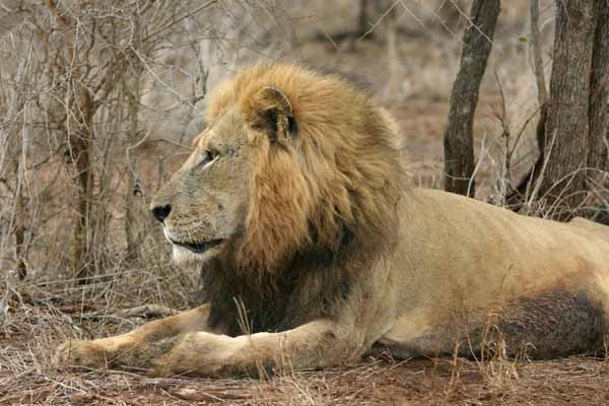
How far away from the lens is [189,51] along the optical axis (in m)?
17.4

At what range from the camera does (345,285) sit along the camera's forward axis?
8742 mm

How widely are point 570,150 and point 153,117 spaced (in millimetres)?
2457

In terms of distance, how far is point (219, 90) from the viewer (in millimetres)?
9211

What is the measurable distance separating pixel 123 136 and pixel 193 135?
6.79 feet

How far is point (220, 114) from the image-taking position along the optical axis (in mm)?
8977

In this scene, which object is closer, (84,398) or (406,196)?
(84,398)

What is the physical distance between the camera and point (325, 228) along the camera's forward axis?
8.55 meters

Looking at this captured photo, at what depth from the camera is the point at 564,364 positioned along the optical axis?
962cm

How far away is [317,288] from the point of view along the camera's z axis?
28.5 feet

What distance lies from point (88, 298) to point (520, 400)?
13.2ft

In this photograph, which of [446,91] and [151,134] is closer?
[151,134]

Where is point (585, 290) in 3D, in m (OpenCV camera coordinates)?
(1.34, 0.42, 9.99)

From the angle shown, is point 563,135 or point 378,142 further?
point 563,135

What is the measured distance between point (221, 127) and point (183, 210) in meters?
0.50

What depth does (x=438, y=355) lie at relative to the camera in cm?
938

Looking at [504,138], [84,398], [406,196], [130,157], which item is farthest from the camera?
[504,138]

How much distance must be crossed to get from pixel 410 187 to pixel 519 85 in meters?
11.3

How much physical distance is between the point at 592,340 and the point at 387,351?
1.28 metres

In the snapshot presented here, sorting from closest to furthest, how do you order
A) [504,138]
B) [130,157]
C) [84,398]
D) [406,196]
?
1. [84,398]
2. [406,196]
3. [130,157]
4. [504,138]

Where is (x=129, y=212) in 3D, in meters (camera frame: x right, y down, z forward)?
(-1.01, 0.06, 12.02)

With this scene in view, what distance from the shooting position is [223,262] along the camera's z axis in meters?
8.80

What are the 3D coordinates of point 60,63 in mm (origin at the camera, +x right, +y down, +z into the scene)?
(-1322, -756, 11305)
